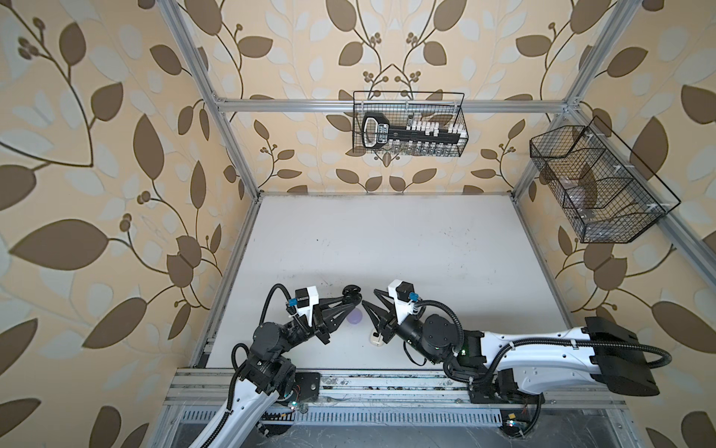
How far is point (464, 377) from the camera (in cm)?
53.6
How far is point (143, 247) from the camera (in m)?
0.657
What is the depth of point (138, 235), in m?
0.644
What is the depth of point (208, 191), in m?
0.930
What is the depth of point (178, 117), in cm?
78.8
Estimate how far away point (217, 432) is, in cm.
51.6
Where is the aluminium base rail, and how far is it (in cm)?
(407, 389), 76.1 cm
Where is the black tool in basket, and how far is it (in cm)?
(376, 132), 85.1 cm
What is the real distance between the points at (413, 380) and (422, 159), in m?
0.796
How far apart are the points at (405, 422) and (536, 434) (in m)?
0.325
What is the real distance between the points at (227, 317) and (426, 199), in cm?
88.3
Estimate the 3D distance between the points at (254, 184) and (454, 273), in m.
0.920
